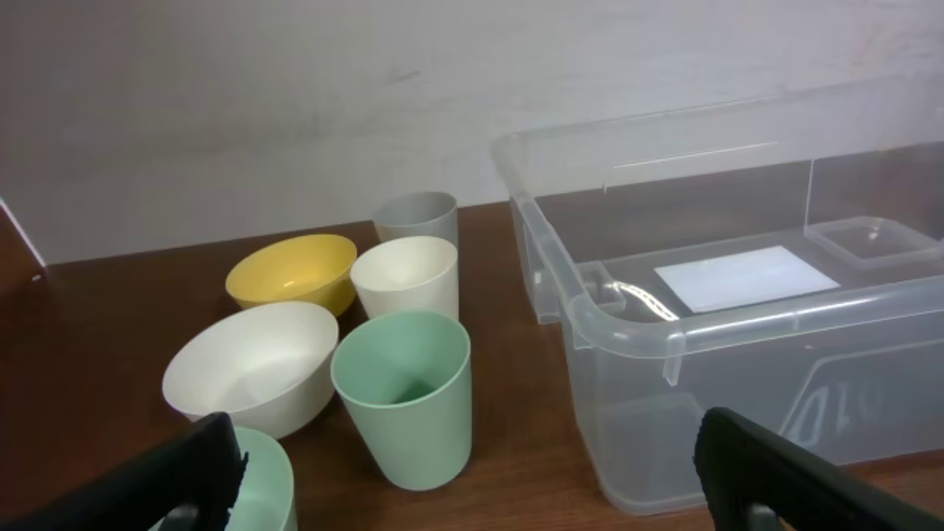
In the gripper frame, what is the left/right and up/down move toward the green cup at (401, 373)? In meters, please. The gripper should go 0.045 meters left and 0.118 meters down.
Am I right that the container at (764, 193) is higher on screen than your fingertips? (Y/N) Y.
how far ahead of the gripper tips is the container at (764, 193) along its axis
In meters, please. 0.352 meters ahead.
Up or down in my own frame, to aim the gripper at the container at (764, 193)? To aim directly at the container at (764, 193), the end effector must shift, in its own frame, down.
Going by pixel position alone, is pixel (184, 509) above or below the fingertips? Pixel (184, 509) appears below the fingertips in the photo.
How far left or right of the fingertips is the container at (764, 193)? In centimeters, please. Just about 26.6 centimeters right.
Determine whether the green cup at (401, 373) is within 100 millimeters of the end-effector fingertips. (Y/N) N
